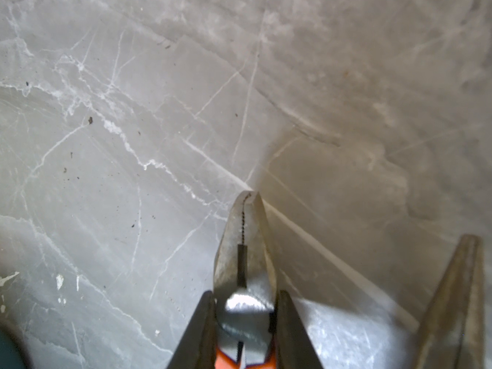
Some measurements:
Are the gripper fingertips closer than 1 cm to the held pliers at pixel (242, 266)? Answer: No
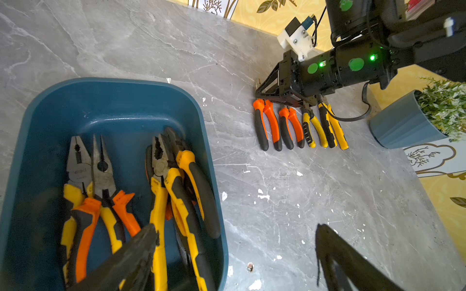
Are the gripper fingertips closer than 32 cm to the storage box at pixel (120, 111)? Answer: Yes
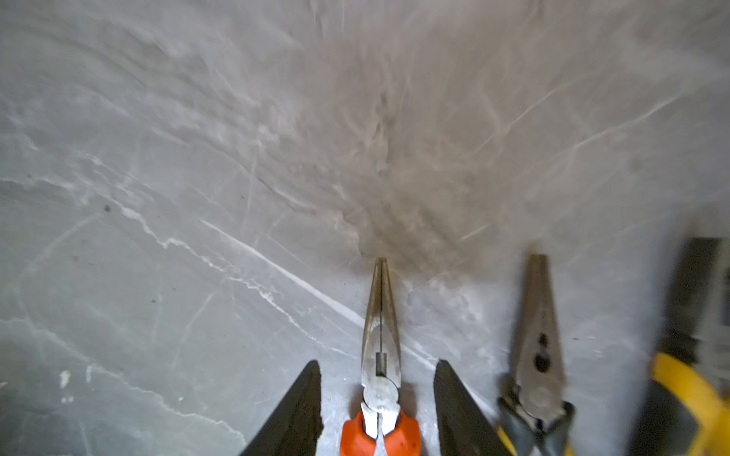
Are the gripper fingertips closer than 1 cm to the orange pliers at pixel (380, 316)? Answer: No
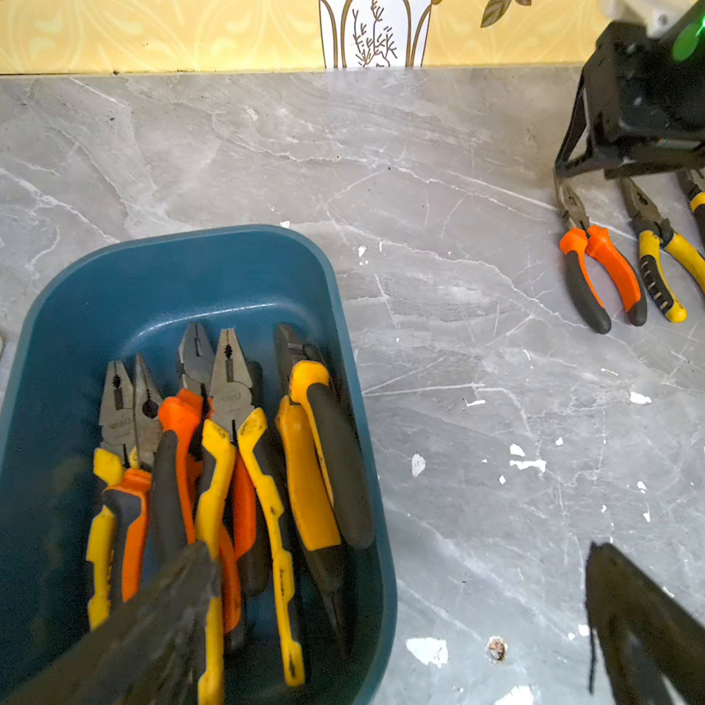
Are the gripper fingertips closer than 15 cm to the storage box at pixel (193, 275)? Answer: No
